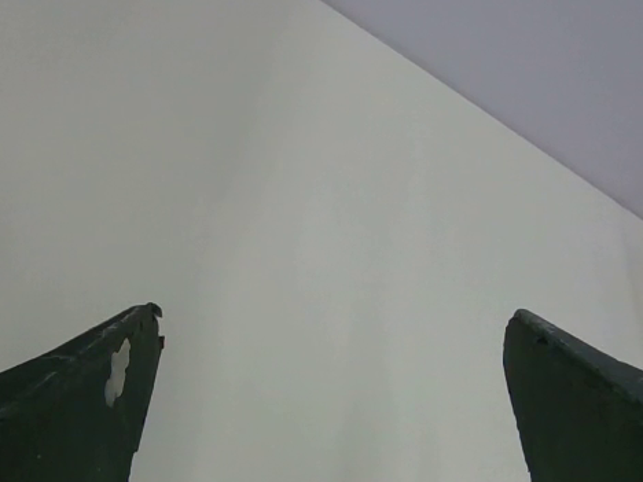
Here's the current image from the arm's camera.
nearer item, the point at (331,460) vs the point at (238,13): The point at (331,460)
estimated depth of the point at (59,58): 41 centimeters
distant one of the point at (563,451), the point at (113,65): The point at (113,65)
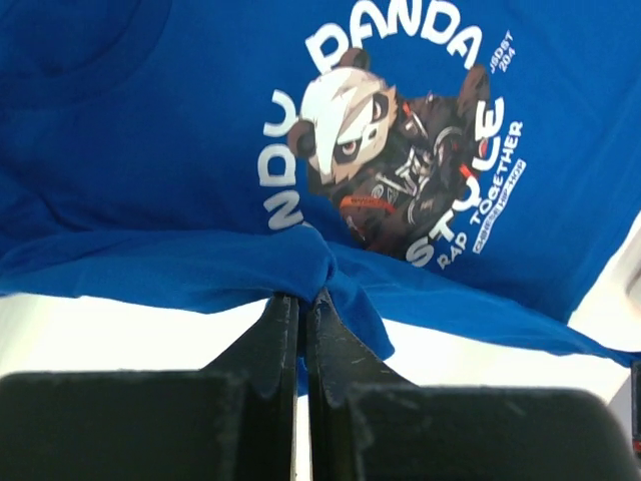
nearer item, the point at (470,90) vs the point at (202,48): The point at (202,48)
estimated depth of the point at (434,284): 35 centimeters
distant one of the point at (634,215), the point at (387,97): The point at (634,215)
